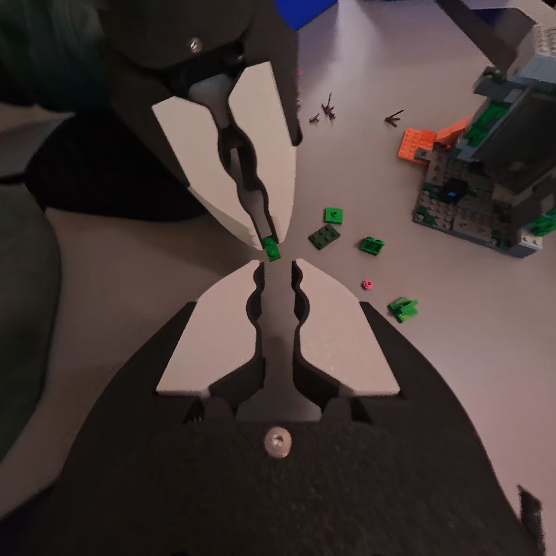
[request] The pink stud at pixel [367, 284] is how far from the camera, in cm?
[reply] 19.1 cm from the camera.
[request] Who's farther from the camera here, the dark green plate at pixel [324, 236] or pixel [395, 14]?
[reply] Pixel [395, 14] is farther.
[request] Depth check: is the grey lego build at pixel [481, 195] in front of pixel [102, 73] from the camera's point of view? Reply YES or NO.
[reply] NO
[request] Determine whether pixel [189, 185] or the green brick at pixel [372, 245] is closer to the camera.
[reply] Closer: pixel [189, 185]
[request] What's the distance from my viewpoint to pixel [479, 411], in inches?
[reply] Roughly 6.2 in from the viewpoint.
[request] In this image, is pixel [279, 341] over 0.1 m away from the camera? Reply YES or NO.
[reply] YES
